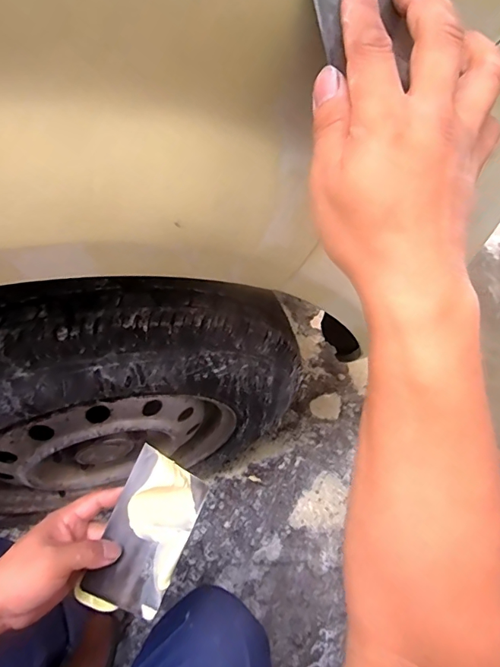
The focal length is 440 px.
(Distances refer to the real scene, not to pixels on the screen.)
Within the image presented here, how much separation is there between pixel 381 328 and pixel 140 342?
0.858ft

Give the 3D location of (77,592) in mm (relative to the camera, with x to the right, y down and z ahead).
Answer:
(-157, 236, 405)

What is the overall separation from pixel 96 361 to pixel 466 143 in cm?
33.2

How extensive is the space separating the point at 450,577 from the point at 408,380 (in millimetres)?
96

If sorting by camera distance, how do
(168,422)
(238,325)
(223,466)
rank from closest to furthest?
(238,325)
(168,422)
(223,466)

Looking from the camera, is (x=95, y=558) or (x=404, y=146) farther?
(x=95, y=558)

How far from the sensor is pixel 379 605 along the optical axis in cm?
23.6

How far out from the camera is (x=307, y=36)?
0.24 metres

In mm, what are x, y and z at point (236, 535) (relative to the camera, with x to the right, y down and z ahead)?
(-26, 397, 868)

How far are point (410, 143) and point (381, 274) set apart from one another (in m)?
0.06

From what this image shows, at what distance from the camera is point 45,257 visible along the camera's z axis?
0.27 m

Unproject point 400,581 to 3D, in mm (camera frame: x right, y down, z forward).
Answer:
(76, 126, 225)

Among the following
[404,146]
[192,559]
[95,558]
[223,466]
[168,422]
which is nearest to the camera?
[404,146]

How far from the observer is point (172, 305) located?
1.407ft

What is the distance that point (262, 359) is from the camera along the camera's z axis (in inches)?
20.68

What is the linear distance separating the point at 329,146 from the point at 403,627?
244 mm

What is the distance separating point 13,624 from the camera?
368 millimetres

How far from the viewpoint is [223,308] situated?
1.534 feet

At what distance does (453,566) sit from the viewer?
211 millimetres

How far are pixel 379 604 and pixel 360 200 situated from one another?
0.685 feet

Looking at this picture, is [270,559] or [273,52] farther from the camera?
[270,559]

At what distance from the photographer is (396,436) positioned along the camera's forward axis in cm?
22.1

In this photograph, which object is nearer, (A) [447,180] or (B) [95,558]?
(A) [447,180]
